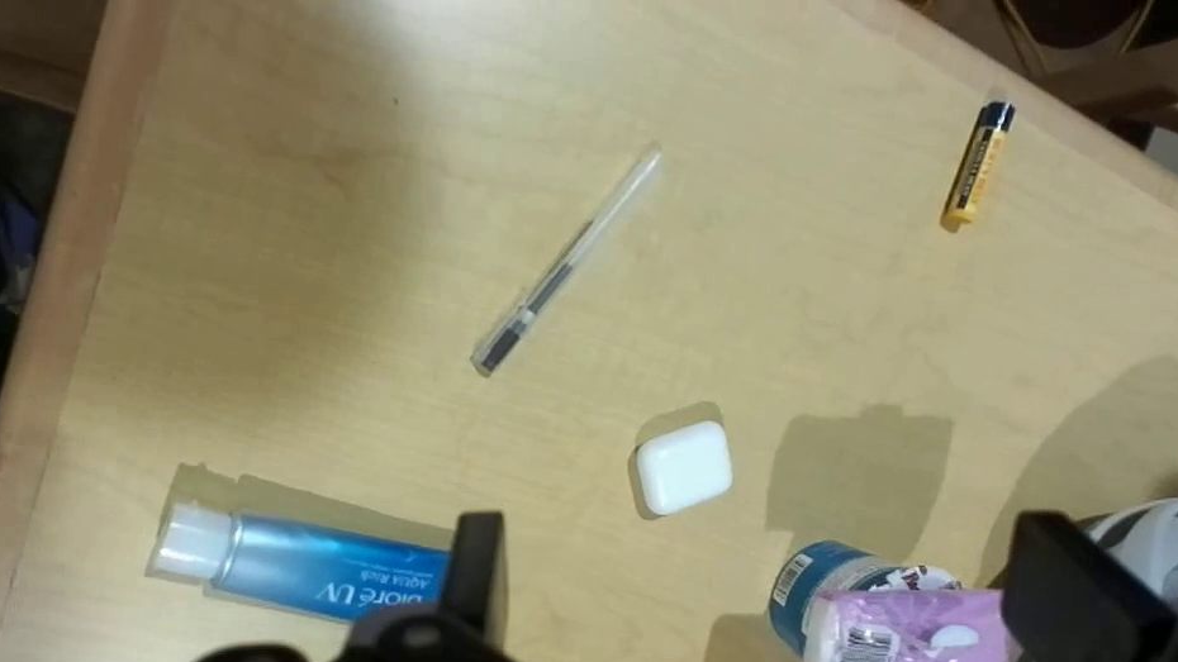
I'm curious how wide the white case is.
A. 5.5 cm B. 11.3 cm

A

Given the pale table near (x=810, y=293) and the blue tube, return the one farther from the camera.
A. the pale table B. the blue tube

A

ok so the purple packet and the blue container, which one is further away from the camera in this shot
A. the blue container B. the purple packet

A

